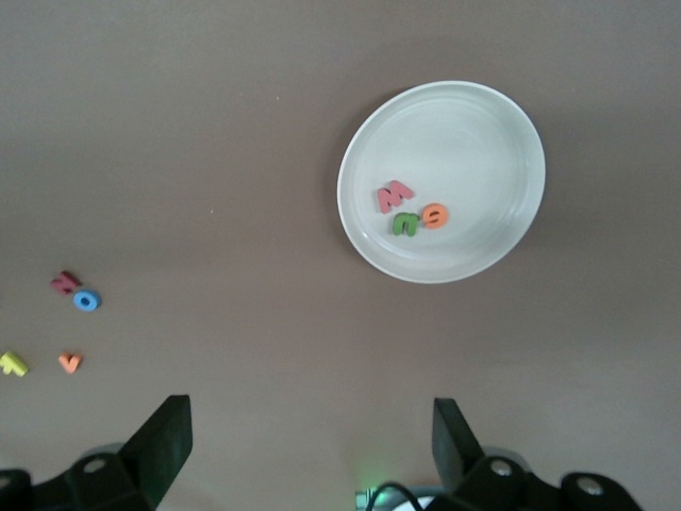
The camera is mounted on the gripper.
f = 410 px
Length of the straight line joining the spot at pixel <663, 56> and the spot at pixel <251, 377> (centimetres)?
54.7 centimetres

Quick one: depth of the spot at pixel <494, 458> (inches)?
4.3 inches

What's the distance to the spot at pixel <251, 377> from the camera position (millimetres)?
527 millimetres

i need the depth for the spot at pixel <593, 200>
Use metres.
0.423 metres

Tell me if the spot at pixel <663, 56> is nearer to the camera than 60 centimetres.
yes

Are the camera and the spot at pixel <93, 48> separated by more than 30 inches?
no

